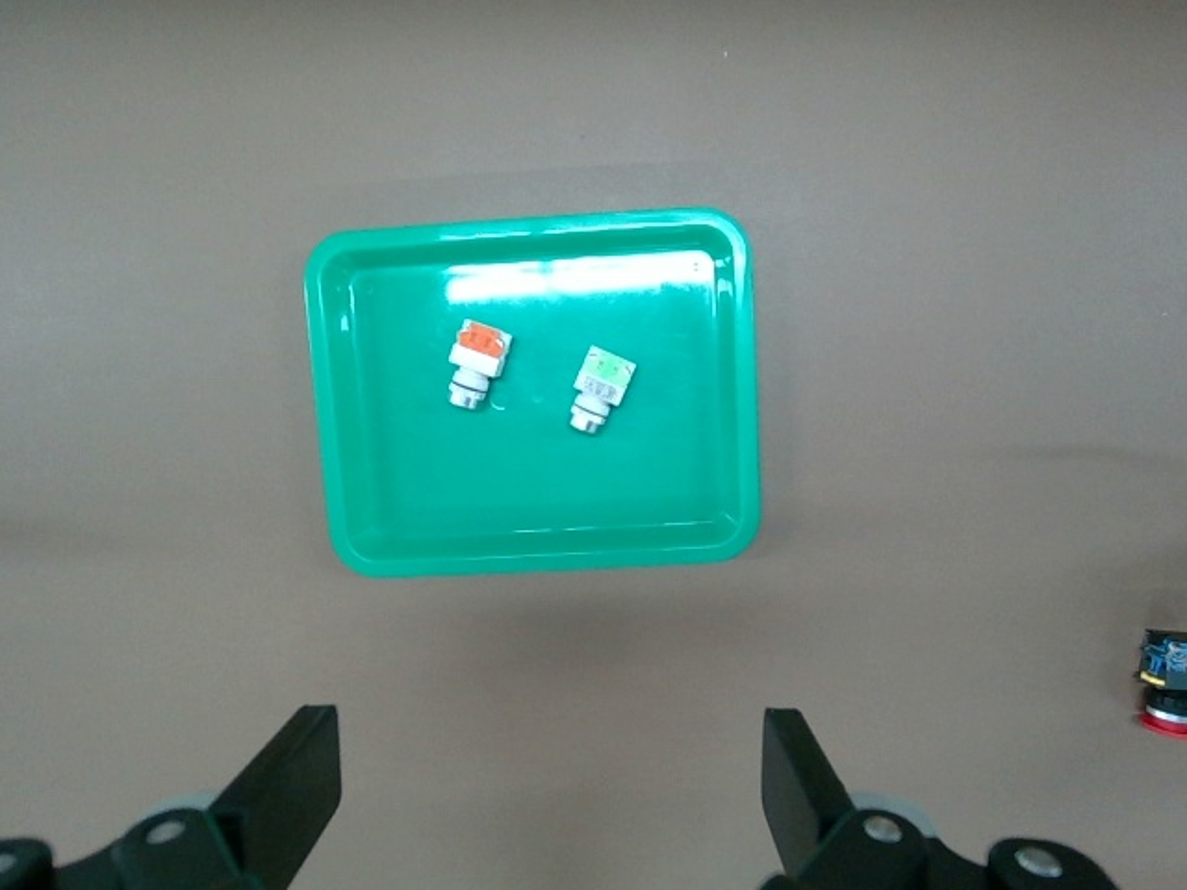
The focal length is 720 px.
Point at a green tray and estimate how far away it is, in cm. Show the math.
Location: (438, 490)
Edges: (318, 407), (755, 381)
Size in pixels = √((755 − 318)² + (407 − 381)²) = 438 px
Real size ≈ 32.9 cm
Depth = focal length × real size ÷ size in pixels = 720 × 32.9 ÷ 438 = 54.1 cm
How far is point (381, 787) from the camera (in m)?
0.612
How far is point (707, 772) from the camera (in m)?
0.601
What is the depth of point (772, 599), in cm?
58.2
